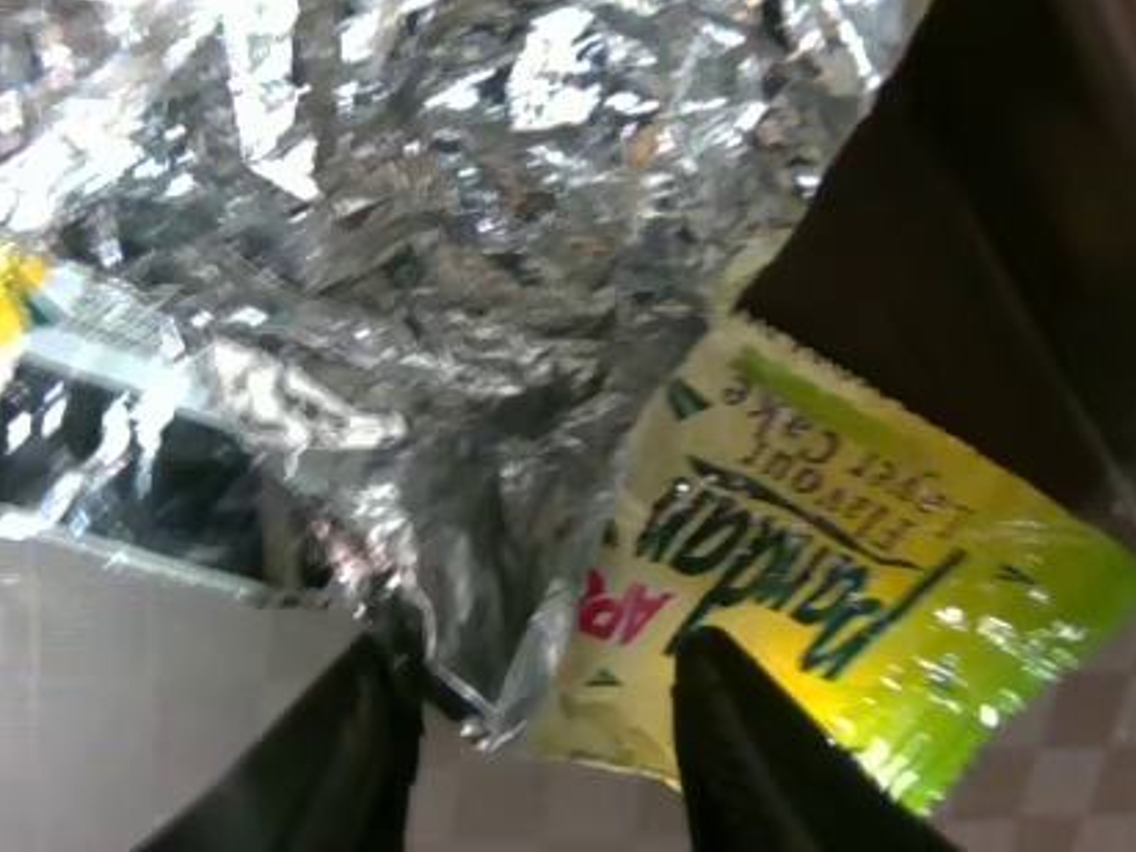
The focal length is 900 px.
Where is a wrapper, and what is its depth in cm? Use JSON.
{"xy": [431, 108], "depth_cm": 7.2}
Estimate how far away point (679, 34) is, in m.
0.07
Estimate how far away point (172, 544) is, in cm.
8.2
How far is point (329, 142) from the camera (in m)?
0.07
